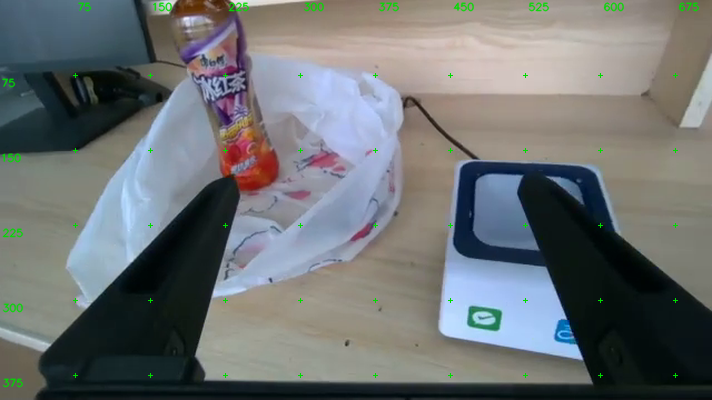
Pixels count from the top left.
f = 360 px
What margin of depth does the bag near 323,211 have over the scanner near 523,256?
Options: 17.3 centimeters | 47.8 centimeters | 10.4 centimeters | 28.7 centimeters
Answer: 10.4 centimeters
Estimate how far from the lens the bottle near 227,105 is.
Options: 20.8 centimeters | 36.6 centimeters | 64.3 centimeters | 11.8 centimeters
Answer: 36.6 centimeters
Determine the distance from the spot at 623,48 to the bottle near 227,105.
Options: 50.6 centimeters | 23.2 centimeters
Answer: 50.6 centimeters
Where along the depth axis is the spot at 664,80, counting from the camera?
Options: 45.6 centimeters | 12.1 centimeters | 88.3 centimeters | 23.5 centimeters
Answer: 45.6 centimeters
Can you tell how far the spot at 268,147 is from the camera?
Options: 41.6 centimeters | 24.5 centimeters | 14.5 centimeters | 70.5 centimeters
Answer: 41.6 centimeters
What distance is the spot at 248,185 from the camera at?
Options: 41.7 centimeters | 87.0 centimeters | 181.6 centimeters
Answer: 41.7 centimeters
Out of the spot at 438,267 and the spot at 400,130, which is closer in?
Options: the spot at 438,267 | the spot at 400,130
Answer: the spot at 438,267
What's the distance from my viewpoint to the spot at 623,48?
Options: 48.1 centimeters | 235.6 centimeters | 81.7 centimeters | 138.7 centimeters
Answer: 48.1 centimeters
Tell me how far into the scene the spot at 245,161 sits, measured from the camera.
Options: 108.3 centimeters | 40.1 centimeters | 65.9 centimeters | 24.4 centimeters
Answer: 40.1 centimeters
